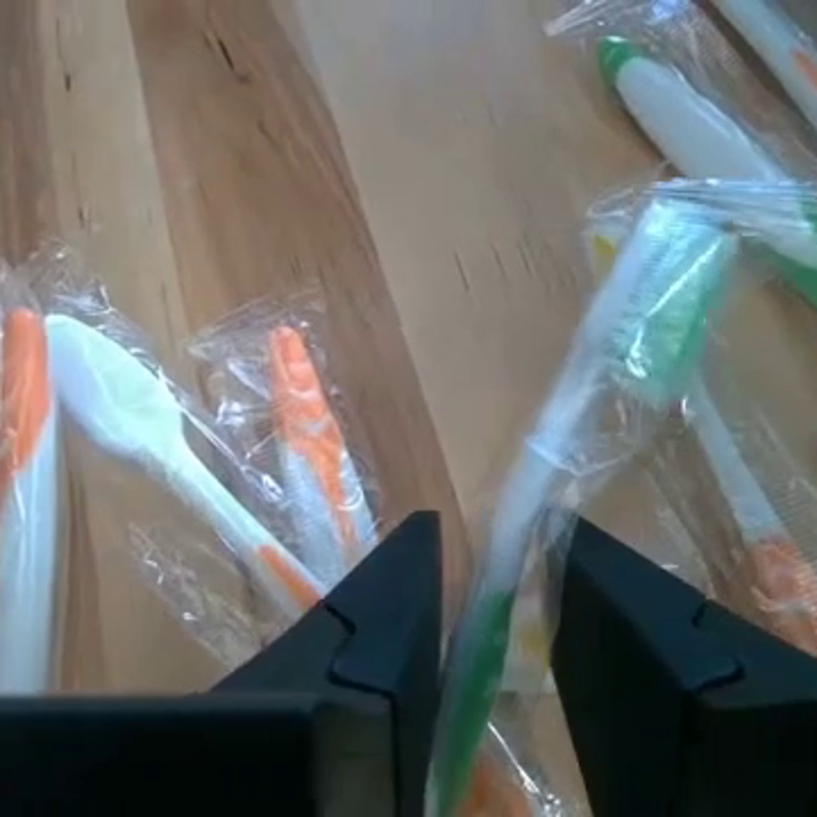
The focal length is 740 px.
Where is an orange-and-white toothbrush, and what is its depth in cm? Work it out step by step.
Pixel: (321, 486)
Opposite edges: (281, 460), (346, 448)
Size in the image = √((346 - 281)² + (460 - 448)²) = 66 px
True size ≈ 1.3 cm
Depth = focal length × true size / size in the image = 740 × 1.3 / 66 = 14.6 cm
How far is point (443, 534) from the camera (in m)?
0.135
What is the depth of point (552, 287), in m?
0.150
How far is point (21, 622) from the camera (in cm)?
13.7
